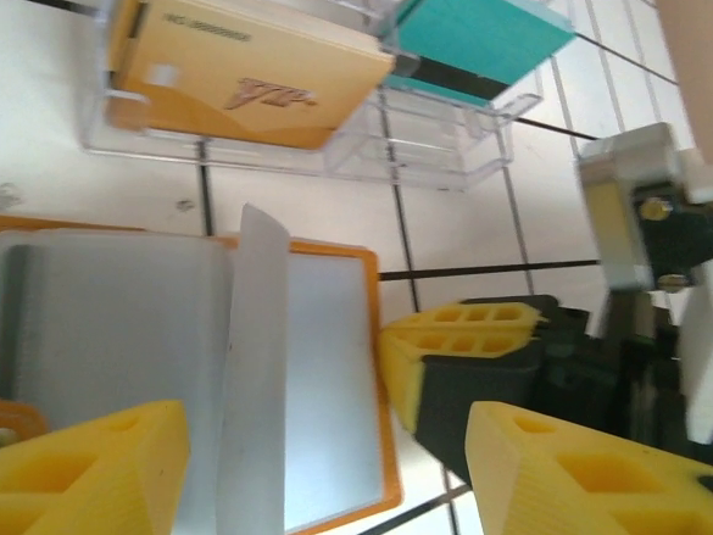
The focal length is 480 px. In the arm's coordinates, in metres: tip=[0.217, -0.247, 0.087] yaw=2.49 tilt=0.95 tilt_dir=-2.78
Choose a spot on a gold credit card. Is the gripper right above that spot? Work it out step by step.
Gold credit card: at (250, 81)
Going straight down, the gripper lands at: (210, 414)
Gap right in the image ≈ 0.002 m
Gap up in the image ≈ 0.103 m
Image right, in the arm's axes = (cos(yaw), sin(yaw)) = (cos(2.49), sin(2.49)) = (-0.795, 0.606)
Image up, in the arm's axes = (-sin(yaw), cos(yaw)) = (-0.606, -0.795)
Move = gap right * image right + gap up * image up = 0.002 * (-0.795, 0.606) + 0.103 * (-0.606, -0.795) = (-0.064, -0.081) m
New position = tip + move = (0.217, -0.247) + (-0.064, -0.081) = (0.153, -0.328) m
Length of the move = sqrt((-0.064)^2 + (-0.081)^2) = 0.103 m
Lined up (within 0.02 m)? 0.103 >= 0.02, so no
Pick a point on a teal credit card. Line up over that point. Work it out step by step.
Teal credit card: at (482, 26)
Going straight down, the gripper lands at: (210, 414)
Gap right in the image ≈ 0.084 m
Gap up in the image ≈ 0.144 m
Image right, in the arm's axes = (cos(yaw), sin(yaw)) = (cos(2.49), sin(2.49)) = (-0.795, 0.606)
Image up, in the arm's axes = (-sin(yaw), cos(yaw)) = (-0.606, -0.795)
Move = gap right * image right + gap up * image up = 0.084 * (-0.795, 0.606) + 0.144 * (-0.606, -0.795) = (-0.154, -0.064) m
New position = tip + move = (0.217, -0.247) + (-0.154, -0.064) = (0.063, -0.311) m
Length of the move = sqrt((-0.154)^2 + (-0.064)^2) = 0.167 m
Lined up before moving (within 0.02 m)? 0.167 >= 0.02, so no
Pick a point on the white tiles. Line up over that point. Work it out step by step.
White tiles: at (6, 62)
Going straight down, the gripper lands at: (210, 414)
Gap right in the image ≈ -0.065 m
Gap up in the image ≈ 0.103 m
Image right, in the arm's axes = (cos(yaw), sin(yaw)) = (cos(2.49), sin(2.49)) = (-0.795, 0.606)
Image up, in the arm's axes = (-sin(yaw), cos(yaw)) = (-0.606, -0.795)
Move = gap right * image right + gap up * image up = -0.065 * (-0.795, 0.606) + 0.103 * (-0.606, -0.795) = (-0.011, -0.121) m
New position = tip + move = (0.217, -0.247) + (-0.011, -0.121) = (0.206, -0.368) m
Length of the move = sqrt((-0.011)^2 + (-0.121)^2) = 0.121 m
Lined up before moving (within 0.02 m)? 0.121 >= 0.02, so no
